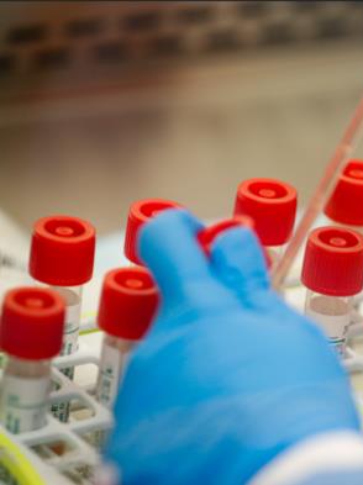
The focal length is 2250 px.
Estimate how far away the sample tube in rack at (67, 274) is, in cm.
66.8
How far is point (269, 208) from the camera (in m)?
0.69
